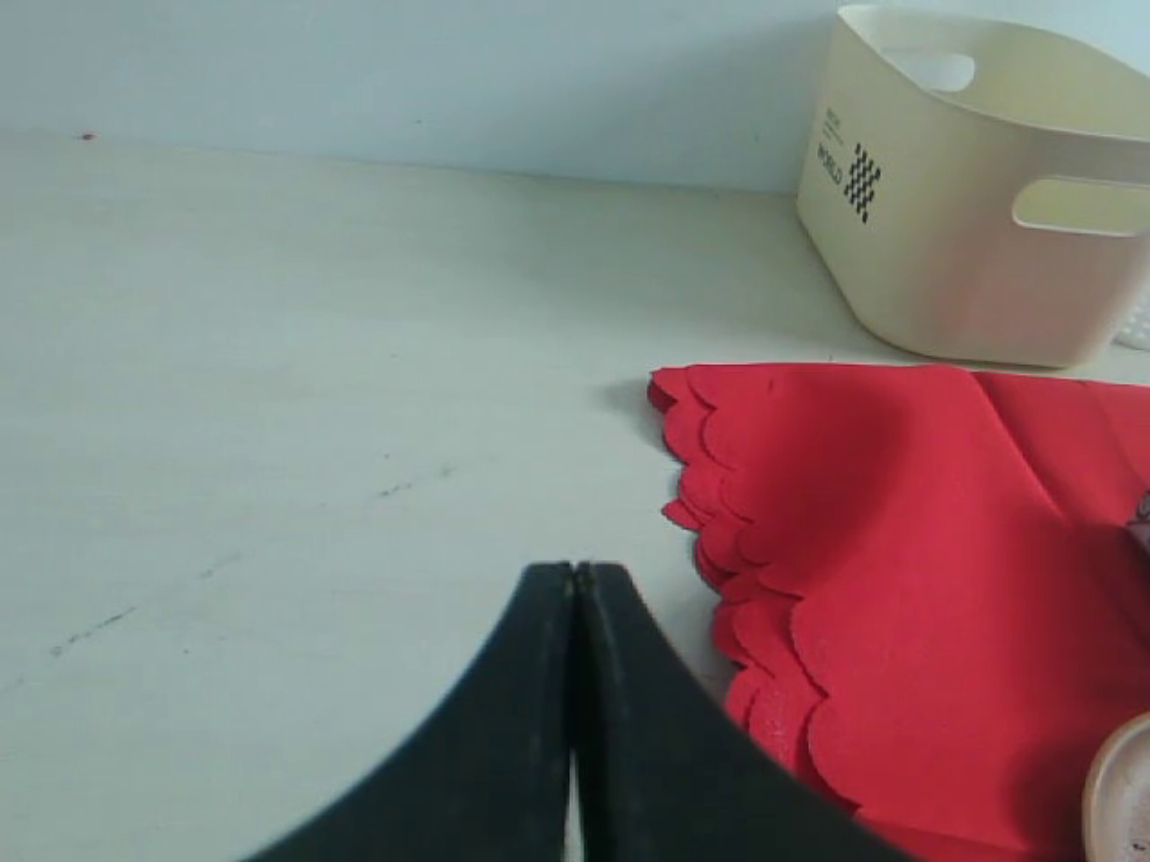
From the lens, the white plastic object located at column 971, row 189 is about 0.444 meters away.
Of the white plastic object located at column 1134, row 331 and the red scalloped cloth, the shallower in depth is the red scalloped cloth.
